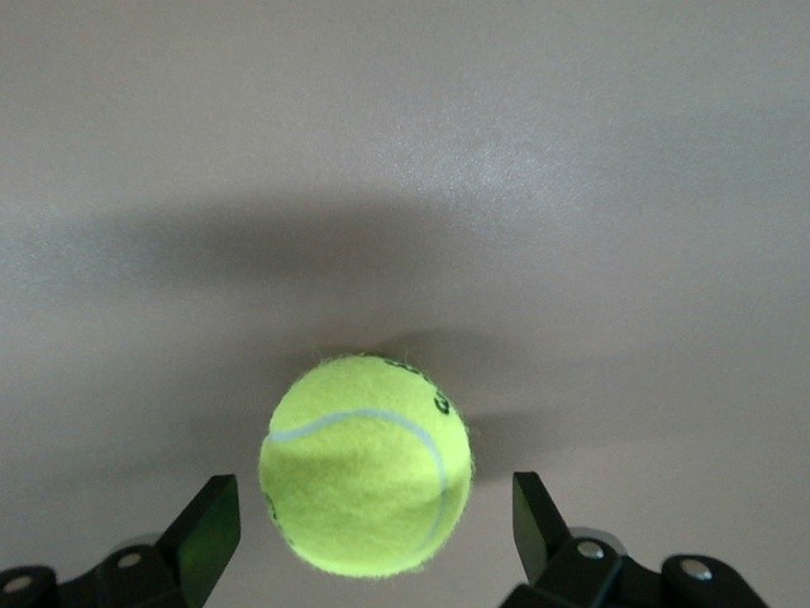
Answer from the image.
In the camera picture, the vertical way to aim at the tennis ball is up.
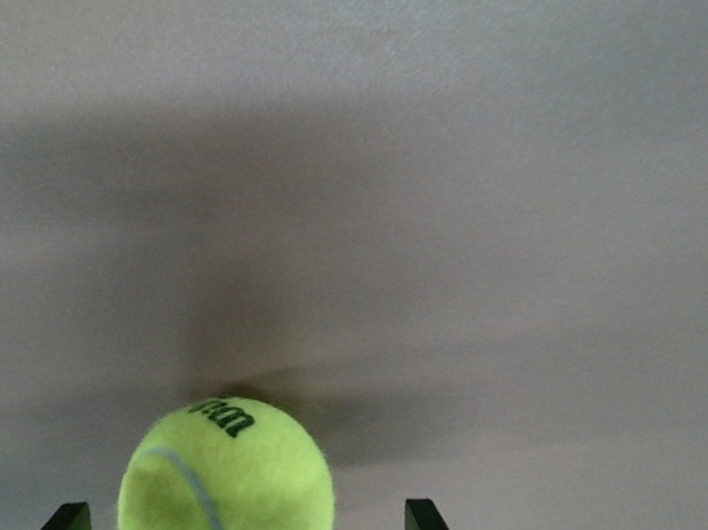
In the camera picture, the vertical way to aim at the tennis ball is up.
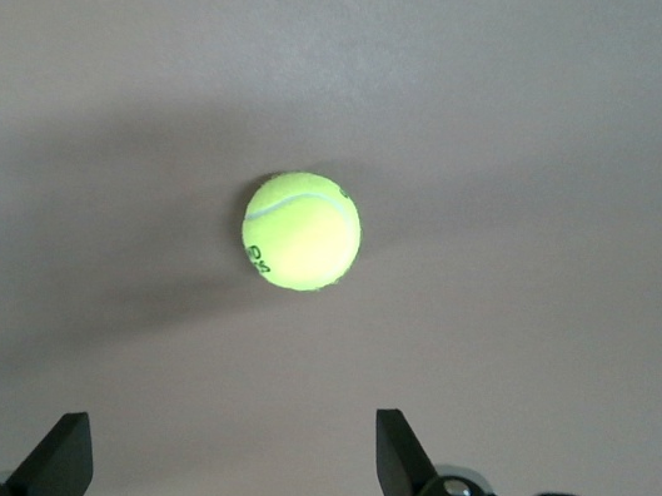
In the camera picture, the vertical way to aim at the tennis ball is up.
